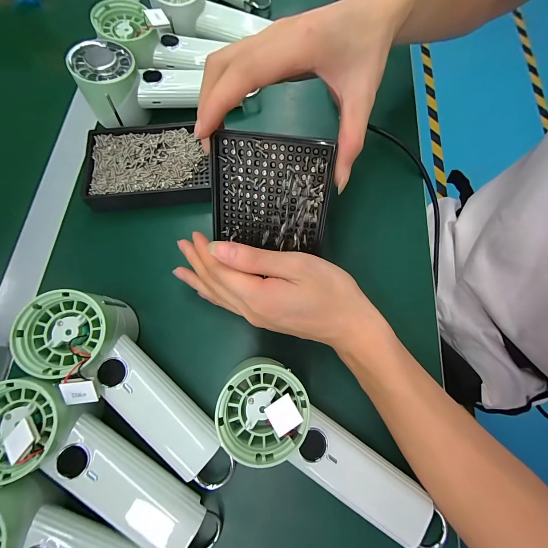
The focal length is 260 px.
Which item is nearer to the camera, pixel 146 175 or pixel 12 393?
pixel 12 393

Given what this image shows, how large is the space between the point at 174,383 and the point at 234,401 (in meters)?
0.070

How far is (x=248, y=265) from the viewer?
0.192 metres

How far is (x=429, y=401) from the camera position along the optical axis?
182mm

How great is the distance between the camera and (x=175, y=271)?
0.245 metres

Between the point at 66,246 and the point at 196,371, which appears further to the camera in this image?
the point at 66,246

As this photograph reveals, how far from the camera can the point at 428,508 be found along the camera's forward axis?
0.186 m

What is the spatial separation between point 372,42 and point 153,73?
0.246 meters

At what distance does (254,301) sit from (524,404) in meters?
0.388

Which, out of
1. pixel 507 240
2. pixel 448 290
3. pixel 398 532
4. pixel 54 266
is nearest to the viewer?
pixel 398 532

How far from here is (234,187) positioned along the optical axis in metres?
0.210

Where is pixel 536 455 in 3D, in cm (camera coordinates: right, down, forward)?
(89.9, 62.2, 86.2)

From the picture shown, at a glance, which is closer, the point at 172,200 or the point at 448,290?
the point at 172,200

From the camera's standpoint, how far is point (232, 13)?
0.343 m

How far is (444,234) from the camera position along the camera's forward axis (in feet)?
1.205

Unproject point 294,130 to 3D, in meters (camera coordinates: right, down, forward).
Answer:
(0.018, -0.126, 0.232)

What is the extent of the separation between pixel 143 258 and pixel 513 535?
35.0cm

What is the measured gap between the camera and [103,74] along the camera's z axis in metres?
0.277

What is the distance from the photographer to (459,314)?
0.329m

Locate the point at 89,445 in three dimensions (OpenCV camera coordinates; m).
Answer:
(-0.130, 0.121, 0.185)

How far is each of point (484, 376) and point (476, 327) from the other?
70mm

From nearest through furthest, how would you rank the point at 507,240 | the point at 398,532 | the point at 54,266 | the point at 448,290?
1. the point at 398,532
2. the point at 507,240
3. the point at 54,266
4. the point at 448,290

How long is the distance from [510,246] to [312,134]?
0.725 feet
